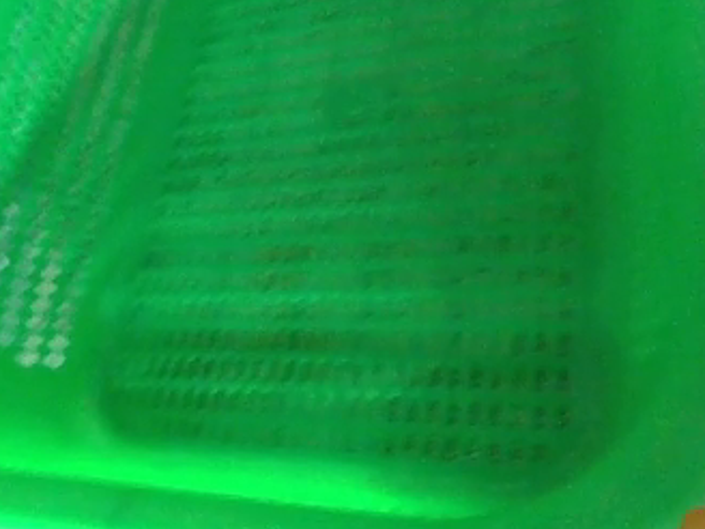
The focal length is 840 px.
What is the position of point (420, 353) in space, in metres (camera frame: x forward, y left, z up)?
(0.289, -0.022, -0.030)

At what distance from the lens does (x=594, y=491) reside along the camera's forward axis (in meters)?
0.166

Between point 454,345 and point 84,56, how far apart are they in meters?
0.202

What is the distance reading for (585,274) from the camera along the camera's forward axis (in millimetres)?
280

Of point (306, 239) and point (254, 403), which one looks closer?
point (254, 403)

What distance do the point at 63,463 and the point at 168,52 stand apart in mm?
193

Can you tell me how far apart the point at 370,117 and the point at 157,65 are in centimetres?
11.2

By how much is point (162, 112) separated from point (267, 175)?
0.224ft

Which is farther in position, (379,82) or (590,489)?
(379,82)

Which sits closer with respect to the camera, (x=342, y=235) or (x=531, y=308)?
(x=531, y=308)

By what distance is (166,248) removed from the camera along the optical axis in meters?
0.345

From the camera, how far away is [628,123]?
0.297 meters

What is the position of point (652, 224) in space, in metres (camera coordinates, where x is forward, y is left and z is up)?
(0.279, -0.094, 0.013)

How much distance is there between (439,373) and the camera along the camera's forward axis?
28.4 cm

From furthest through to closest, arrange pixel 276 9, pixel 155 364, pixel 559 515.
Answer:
pixel 276 9, pixel 155 364, pixel 559 515

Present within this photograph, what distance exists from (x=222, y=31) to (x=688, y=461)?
29.7 cm

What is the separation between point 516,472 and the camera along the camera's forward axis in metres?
0.262

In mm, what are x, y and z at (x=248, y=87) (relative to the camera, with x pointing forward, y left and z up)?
(369, 47, 79)

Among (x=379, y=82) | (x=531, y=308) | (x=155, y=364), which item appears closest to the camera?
(x=531, y=308)

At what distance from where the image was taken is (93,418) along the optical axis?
0.320m

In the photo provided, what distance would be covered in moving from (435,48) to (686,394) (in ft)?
0.683

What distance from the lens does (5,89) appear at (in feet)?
1.028

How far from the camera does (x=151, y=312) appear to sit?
1.095ft
